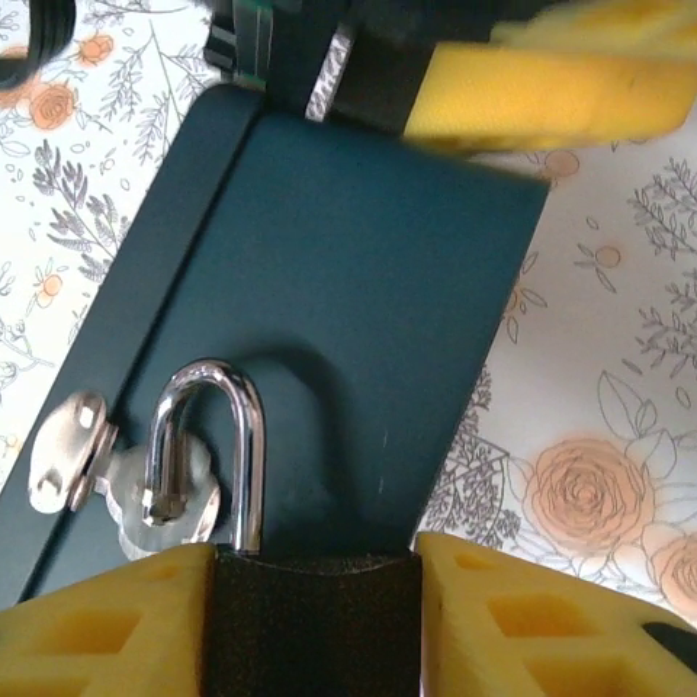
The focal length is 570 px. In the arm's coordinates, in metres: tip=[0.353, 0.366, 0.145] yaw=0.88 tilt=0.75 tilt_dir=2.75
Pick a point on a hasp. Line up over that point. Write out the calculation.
Hasp: at (70, 453)
Spot straight below the gripper: (313, 564)
Gap right in the image ≈ -0.046 m
Gap up in the image ≈ 0.019 m
Image right, in the arm's axes = (cos(yaw), sin(yaw)) = (cos(0.88), sin(0.88)) = (0.637, 0.771)
Image up, in the arm's axes = (-sin(yaw), cos(yaw)) = (-0.771, 0.637)
Move = gap right × image right + gap up × image up = -0.046 × (0.637, 0.771) + 0.019 × (-0.771, 0.637) = (-0.044, -0.023) m
Target = tip + move = (0.353, 0.366) + (-0.044, -0.023) = (0.309, 0.343) m
Length of the move = √((-0.044)² + (-0.023)²) = 0.050 m
Lined up to begin with (within 0.02 m)? 0.050 ≥ 0.02, so no
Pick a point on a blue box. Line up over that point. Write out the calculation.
Blue box: at (331, 291)
Spot straight below the gripper: (313, 564)
Gap right in the image ≈ 0.005 m
Gap up in the image ≈ 0.048 m
Image right, in the arm's axes = (cos(yaw), sin(yaw)) = (cos(0.88), sin(0.88)) = (0.637, 0.771)
Image up, in the arm's axes = (-sin(yaw), cos(yaw)) = (-0.771, 0.637)
Move = gap right × image right + gap up × image up = 0.005 × (0.637, 0.771) + 0.048 × (-0.771, 0.637) = (-0.034, 0.034) m
Target = tip + move = (0.353, 0.366) + (-0.034, 0.034) = (0.319, 0.400) m
Length of the move = √((-0.034)² + 0.034²) = 0.048 m
Lined up to begin with (within 0.02 m)? 0.048 ≥ 0.02, so no
